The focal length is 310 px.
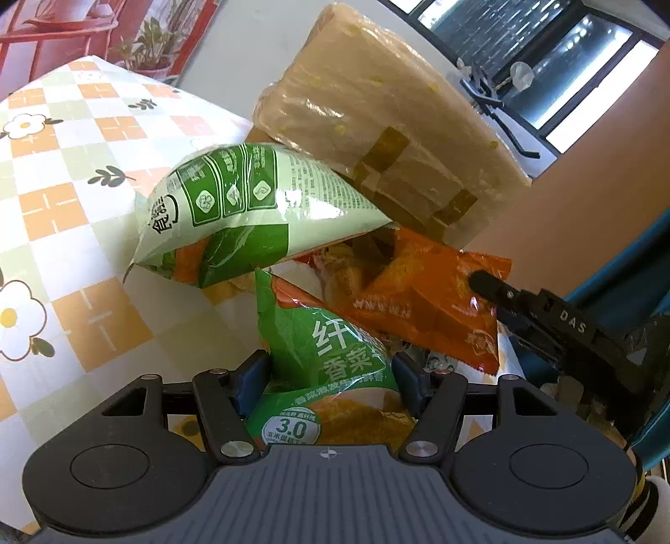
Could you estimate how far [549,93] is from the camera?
1281 mm

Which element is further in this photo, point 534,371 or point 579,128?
point 579,128

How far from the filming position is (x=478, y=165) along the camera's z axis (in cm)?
28.0

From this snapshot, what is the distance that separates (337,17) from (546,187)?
2.169 ft

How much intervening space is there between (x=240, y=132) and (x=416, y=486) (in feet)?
1.48

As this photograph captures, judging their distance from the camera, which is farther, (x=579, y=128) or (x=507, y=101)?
(x=507, y=101)

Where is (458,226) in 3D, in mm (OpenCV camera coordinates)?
(144, -66, 340)

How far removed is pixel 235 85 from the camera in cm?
132.5

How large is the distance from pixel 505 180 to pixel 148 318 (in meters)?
0.35

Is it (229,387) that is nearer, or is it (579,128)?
(229,387)

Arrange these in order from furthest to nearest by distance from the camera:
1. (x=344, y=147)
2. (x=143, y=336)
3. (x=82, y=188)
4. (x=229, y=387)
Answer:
(x=344, y=147)
(x=82, y=188)
(x=143, y=336)
(x=229, y=387)

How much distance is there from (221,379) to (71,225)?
0.18 m

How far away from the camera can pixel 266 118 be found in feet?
0.81

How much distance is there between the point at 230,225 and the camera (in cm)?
14.6

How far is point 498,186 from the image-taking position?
0.30 meters

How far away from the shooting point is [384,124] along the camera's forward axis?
0.25m

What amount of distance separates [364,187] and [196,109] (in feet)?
0.93

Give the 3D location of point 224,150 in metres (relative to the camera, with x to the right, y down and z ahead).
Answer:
(-0.060, -0.073, 0.153)

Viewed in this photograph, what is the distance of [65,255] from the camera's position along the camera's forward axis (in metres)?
0.15

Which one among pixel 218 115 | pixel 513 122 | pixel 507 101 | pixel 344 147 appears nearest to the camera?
pixel 344 147

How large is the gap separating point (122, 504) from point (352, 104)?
0.29 meters

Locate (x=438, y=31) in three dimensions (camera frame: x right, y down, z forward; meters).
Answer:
(0.602, -1.461, 1.309)

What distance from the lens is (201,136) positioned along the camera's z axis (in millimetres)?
329
